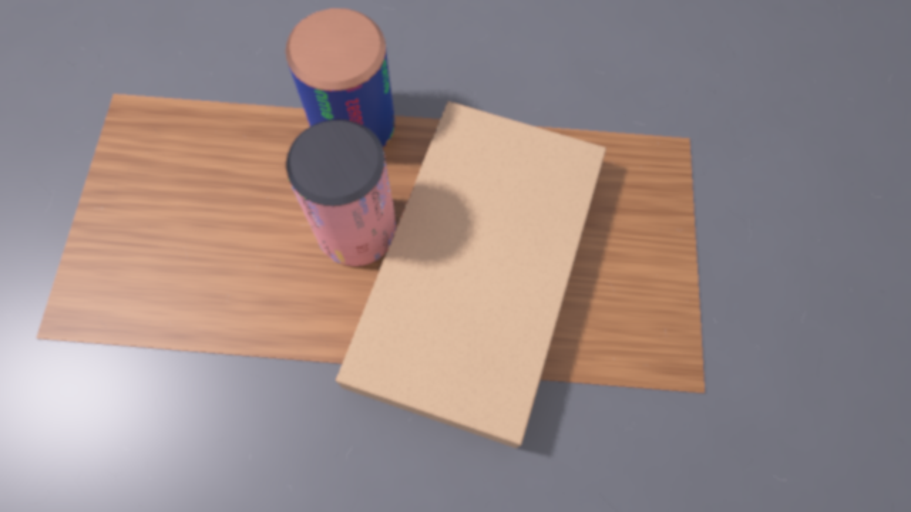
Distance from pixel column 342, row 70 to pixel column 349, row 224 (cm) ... 11
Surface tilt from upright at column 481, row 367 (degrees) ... 90
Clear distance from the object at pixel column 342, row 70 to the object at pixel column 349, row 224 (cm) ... 3
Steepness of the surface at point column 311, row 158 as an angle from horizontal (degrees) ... 0
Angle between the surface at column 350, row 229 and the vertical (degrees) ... 0
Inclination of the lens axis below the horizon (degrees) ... 69
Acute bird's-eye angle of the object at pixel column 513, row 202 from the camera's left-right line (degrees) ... 72
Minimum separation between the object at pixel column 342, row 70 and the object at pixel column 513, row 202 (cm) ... 4
